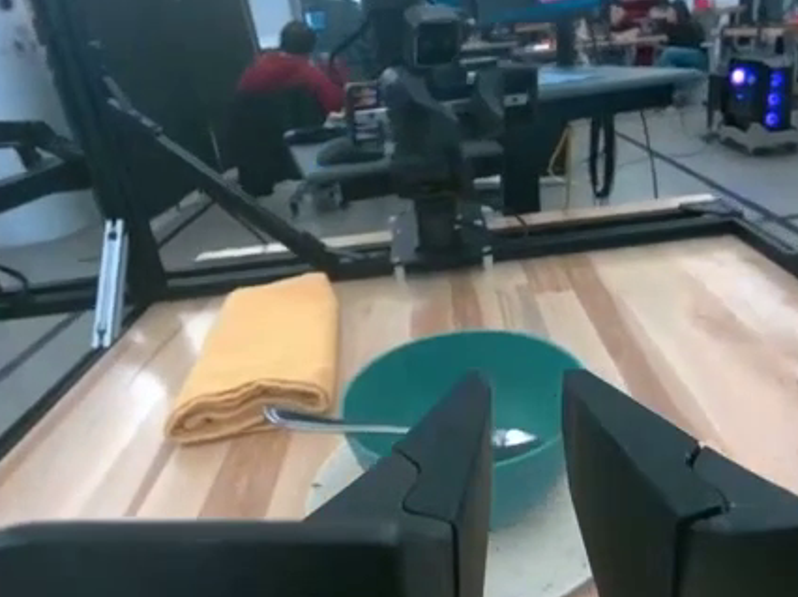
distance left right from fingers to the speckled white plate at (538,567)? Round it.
right: 0.03 meters
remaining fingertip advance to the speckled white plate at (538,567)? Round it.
0.16 meters
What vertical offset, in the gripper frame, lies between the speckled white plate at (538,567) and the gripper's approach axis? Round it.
down: 0.20 meters
